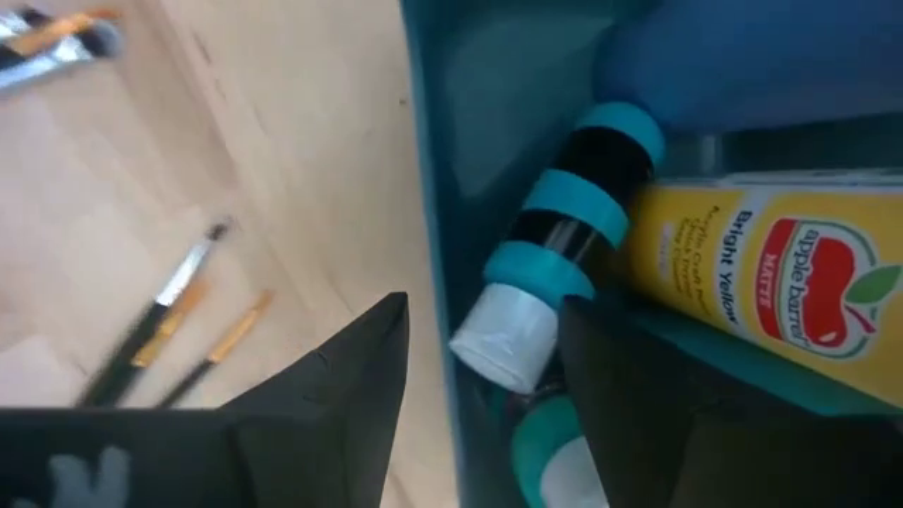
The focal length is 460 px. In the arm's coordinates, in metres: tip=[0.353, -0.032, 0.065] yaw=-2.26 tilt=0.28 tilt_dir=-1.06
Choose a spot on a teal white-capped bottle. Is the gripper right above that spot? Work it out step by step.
Teal white-capped bottle: pixel (558, 261)
Where the gripper would land: (478, 317)
Offset right in the image ≈ 0.023 m
Offset up in the image ≈ 0.015 m
Image right, in the arm's axes = (cos(yaw), sin(yaw)) = (cos(-2.26), sin(-2.26)) = (-0.636, -0.772)
Image up, in the arm's axes = (-sin(yaw), cos(yaw)) = (0.772, -0.636)
Move = offset right × image right + offset up × image up = 0.023 × (-0.636, -0.772) + 0.015 × (0.772, -0.636) = (-0.003, -0.027) m
Target = tip + move = (0.353, -0.032) + (-0.003, -0.027) = (0.350, -0.059) m
Length of the move = √((-0.003)² + (-0.027)²) = 0.027 m
Lined up (within 0.02 m)? 0.027 ≥ 0.02, so no
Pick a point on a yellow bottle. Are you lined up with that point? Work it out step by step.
Yellow bottle: pixel (769, 275)
Where the gripper would land: (478, 317)
Offset right in the image ≈ 0.058 m
Offset up in the image ≈ 0.015 m
Image right, in the arm's axes = (cos(yaw), sin(yaw)) = (cos(-2.26), sin(-2.26)) = (-0.636, -0.772)
Image up, in the arm's axes = (-sin(yaw), cos(yaw)) = (0.772, -0.636)
Move = offset right × image right + offset up × image up = 0.058 × (-0.636, -0.772) + 0.015 × (0.772, -0.636) = (-0.025, -0.054) m
Target = tip + move = (0.353, -0.032) + (-0.025, -0.054) = (0.328, -0.086) m
Length of the move = √((-0.025)² + (-0.054)²) = 0.060 m
Lined up (within 0.02 m)? 0.060 ≥ 0.02, so no
